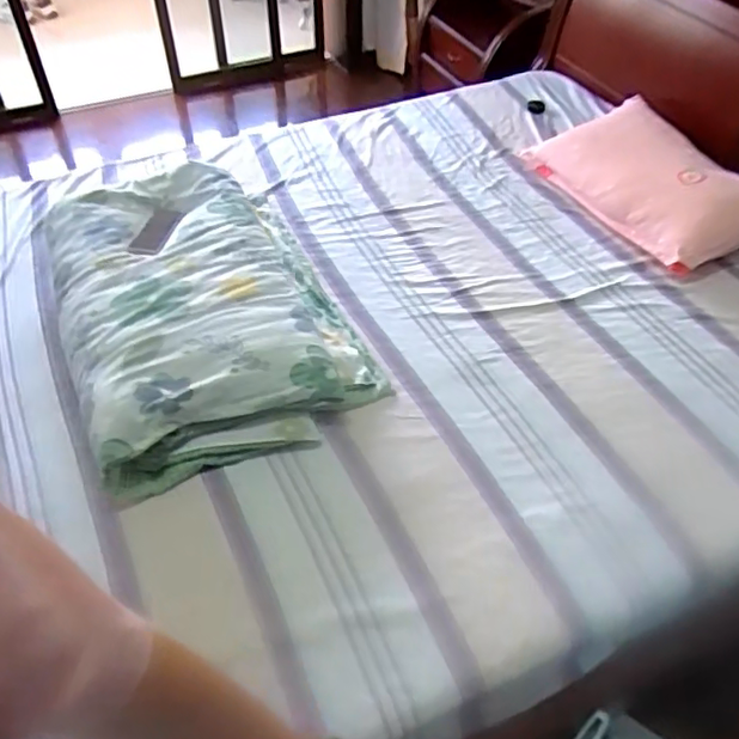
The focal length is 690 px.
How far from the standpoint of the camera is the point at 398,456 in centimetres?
132.5

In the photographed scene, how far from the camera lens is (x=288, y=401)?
4.302 ft

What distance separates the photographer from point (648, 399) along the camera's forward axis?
1.469 meters

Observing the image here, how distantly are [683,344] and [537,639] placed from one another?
80.2cm

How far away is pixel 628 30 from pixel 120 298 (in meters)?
1.761

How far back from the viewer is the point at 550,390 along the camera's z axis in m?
1.428

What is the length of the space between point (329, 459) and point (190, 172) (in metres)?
0.846

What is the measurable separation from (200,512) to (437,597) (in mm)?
445

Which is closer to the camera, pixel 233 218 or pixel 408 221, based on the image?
pixel 233 218

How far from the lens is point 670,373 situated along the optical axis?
58.90 inches

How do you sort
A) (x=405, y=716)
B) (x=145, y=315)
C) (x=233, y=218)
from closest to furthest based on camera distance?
(x=405, y=716) < (x=145, y=315) < (x=233, y=218)

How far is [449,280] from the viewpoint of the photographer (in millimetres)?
1660

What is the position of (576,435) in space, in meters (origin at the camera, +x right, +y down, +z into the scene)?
(0.408, 0.131, 1.361)

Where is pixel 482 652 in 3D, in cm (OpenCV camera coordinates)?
(17.1, 42.9, 105.0)

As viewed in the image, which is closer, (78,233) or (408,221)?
(78,233)

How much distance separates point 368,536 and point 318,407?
28.1cm

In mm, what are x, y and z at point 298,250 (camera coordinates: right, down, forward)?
(-176, -295, 1714)

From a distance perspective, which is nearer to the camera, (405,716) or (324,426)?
(405,716)

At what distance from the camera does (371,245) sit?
5.742ft

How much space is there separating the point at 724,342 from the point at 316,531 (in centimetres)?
99.5

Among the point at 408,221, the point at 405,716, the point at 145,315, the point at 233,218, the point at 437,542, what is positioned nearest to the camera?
the point at 405,716

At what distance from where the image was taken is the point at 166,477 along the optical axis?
1280 mm

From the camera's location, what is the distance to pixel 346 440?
1342 mm
